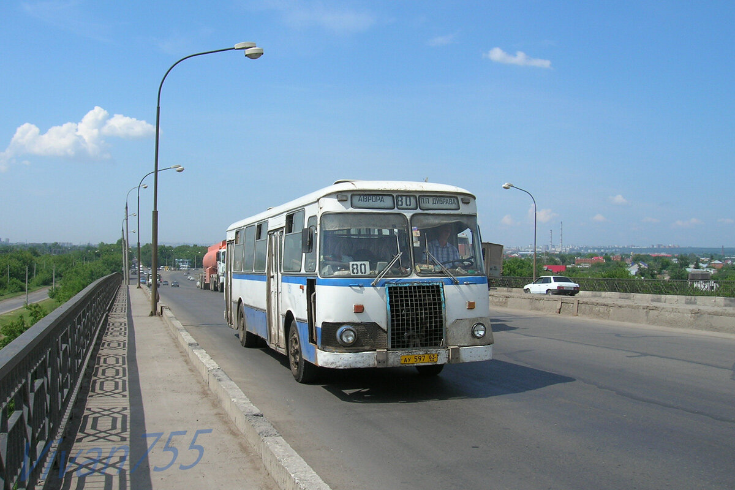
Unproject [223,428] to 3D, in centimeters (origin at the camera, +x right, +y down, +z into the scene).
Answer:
(-160, 205, 709)

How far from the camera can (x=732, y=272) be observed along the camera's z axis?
219ft

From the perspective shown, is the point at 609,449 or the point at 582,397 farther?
the point at 582,397

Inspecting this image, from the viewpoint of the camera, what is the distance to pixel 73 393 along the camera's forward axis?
304 inches

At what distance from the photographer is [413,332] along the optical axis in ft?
27.5

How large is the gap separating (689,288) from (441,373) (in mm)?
26194

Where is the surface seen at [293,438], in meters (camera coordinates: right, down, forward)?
(-0.79, 2.06, 6.74)

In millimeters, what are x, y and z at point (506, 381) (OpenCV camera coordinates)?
(2123, 2095, 9727)

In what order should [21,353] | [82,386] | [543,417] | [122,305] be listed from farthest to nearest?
[122,305]
[82,386]
[543,417]
[21,353]

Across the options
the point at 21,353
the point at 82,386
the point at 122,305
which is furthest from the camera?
the point at 122,305

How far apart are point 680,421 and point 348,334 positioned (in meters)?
3.98

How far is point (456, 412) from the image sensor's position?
7.78 m

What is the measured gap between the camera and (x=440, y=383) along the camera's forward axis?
31.7ft

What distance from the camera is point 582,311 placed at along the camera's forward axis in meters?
21.7

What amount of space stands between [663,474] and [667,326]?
14401 mm

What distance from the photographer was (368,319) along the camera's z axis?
8.25m

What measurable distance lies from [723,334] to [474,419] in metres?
11.8

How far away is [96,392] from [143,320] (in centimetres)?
1270

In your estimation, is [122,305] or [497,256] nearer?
[497,256]

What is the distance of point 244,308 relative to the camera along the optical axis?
1422 centimetres

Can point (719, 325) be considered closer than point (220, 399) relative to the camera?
No

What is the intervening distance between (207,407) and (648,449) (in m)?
5.19

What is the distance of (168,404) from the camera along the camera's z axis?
835 centimetres
